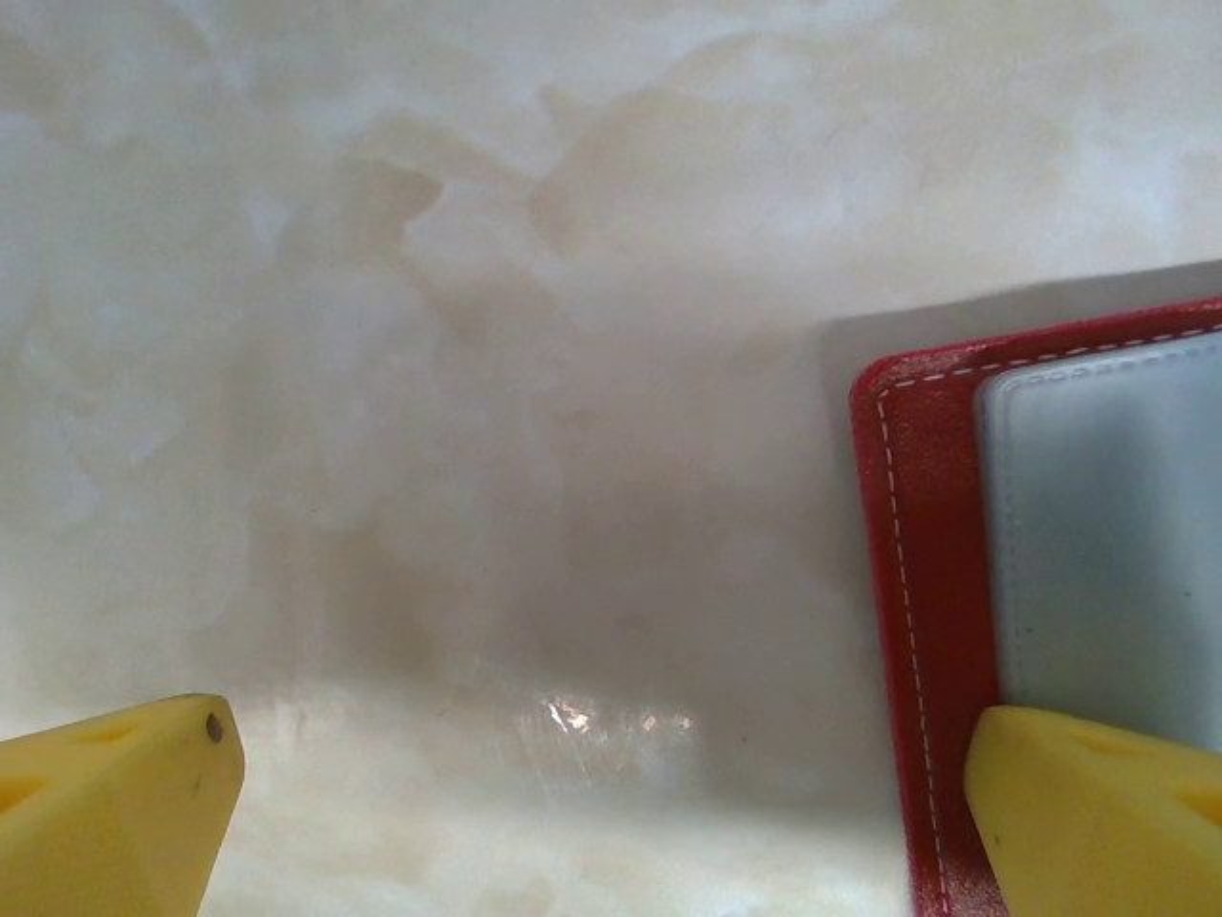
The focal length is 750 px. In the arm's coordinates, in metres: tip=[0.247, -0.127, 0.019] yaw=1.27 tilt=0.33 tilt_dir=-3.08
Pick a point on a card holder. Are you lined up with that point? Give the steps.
Card holder: at (1100, 444)
Spot straight below the gripper: (613, 701)
Gap right in the picture ~ 0.055 m
Gap up in the picture ~ 0.038 m
Picture right, in the arm's axes = (cos(yaw), sin(yaw)) = (cos(1.27), sin(1.27)) = (0.296, 0.955)
Picture up, in the arm's axes = (-sin(yaw), cos(yaw)) = (-0.955, 0.296)
Move = gap right * picture right + gap up * picture up = 0.055 * (0.296, 0.955) + 0.038 * (-0.955, 0.296) = (-0.020, 0.064) m
New position = tip + move = (0.247, -0.127) + (-0.020, 0.064) = (0.227, -0.063) m
Length of the move = sqrt((-0.020)**2 + 0.064**2) = 0.067 m
Lined up (within 0.02 m)? 0.067 >= 0.02, so no
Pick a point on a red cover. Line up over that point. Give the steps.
Red cover: at (913, 415)
Spot straight below the gripper: (613, 701)
Gap right in the picture ~ 0.036 m
Gap up in the picture ~ 0.040 m
Picture right, in the arm's axes = (cos(yaw), sin(yaw)) = (cos(1.27), sin(1.27)) = (0.296, 0.955)
Picture up, in the arm's axes = (-sin(yaw), cos(yaw)) = (-0.955, 0.296)
Move = gap right * picture right + gap up * picture up = 0.036 * (0.296, 0.955) + 0.040 * (-0.955, 0.296) = (-0.028, 0.046) m
New position = tip + move = (0.247, -0.127) + (-0.028, 0.046) = (0.219, -0.081) m
Length of the move = sqrt((-0.028)**2 + 0.046**2) = 0.054 m
Lined up already (within 0.02 m)? 0.054 >= 0.02, so no
